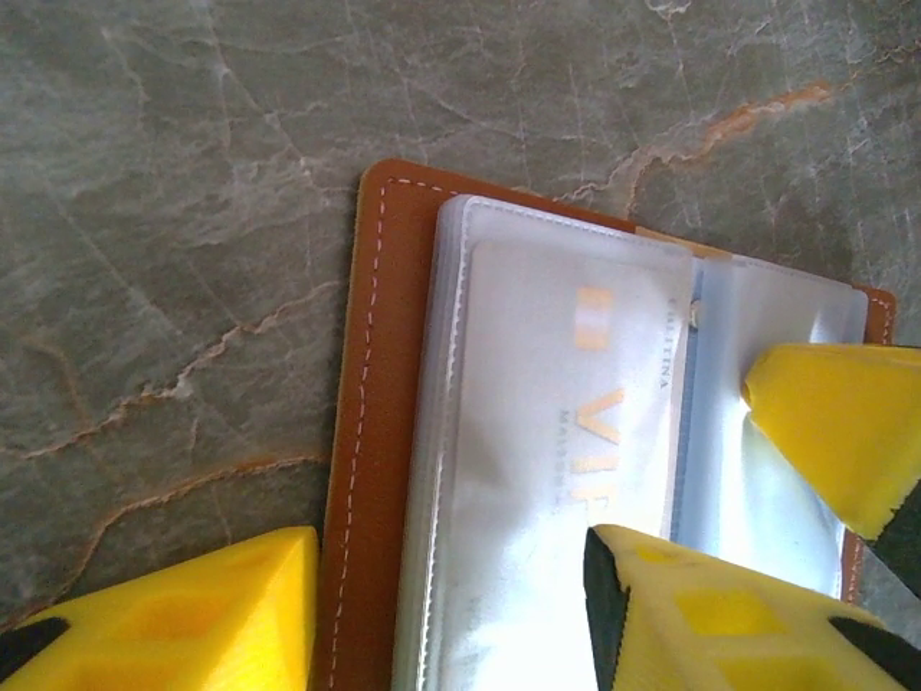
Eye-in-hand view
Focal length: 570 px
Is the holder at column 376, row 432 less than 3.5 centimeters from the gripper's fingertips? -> yes
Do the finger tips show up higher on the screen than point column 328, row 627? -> yes
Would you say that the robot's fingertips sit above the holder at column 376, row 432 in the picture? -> no
